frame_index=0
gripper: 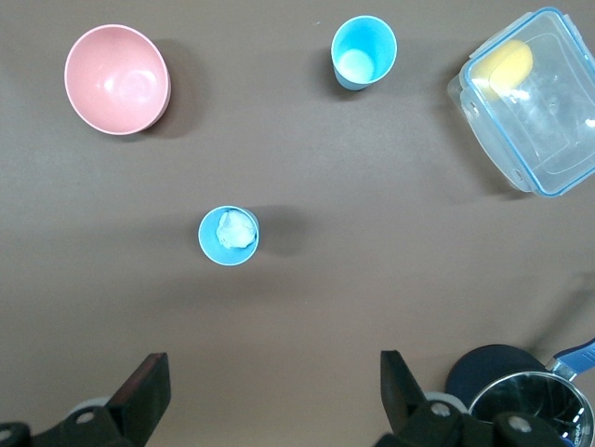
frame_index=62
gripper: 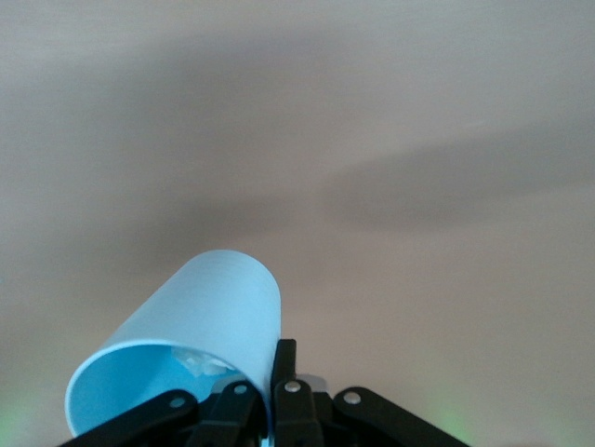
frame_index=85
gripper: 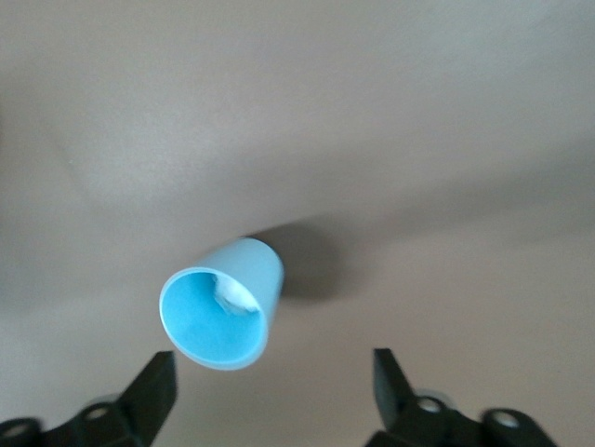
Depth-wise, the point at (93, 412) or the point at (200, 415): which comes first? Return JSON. {"estimate": "point at (93, 412)"}
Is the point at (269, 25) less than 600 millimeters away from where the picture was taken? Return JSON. {"estimate": true}
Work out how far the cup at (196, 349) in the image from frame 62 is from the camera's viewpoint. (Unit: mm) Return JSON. {"estimate_mm": 117}
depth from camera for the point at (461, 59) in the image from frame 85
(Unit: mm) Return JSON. {"estimate_mm": 231}
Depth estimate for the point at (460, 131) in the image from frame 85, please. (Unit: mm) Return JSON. {"estimate_mm": 245}
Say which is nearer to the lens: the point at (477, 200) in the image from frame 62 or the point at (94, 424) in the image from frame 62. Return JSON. {"estimate": "point at (94, 424) in the image from frame 62"}
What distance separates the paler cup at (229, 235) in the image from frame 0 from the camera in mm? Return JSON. {"estimate_mm": 522}
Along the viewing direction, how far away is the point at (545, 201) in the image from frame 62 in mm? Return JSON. {"estimate_mm": 287}
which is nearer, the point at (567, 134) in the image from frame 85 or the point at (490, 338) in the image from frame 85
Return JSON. {"estimate": "point at (567, 134) in the image from frame 85"}
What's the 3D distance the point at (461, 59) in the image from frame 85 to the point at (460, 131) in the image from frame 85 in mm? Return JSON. {"estimate_mm": 45}
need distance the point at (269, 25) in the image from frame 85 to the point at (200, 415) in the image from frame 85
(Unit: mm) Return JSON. {"estimate_mm": 372}
